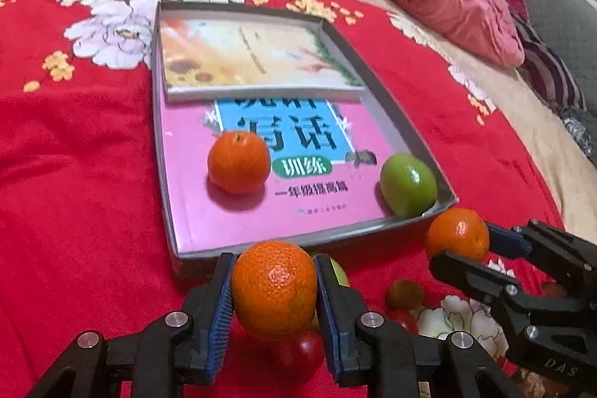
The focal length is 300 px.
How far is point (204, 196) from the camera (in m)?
0.193
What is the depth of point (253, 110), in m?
0.251
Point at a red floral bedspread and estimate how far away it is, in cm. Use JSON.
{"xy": [32, 237], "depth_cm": 14.1}
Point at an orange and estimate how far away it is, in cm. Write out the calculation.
Pixel: (274, 277)
Edge pixels: (231, 290), (316, 290)
Apparent size = 316 − 231 = 85 px
True size ≈ 2.9 cm
Depth = focal length × true size ÷ apparent size = 300 × 2.9 ÷ 85 = 10.2 cm
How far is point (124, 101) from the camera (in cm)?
21.2
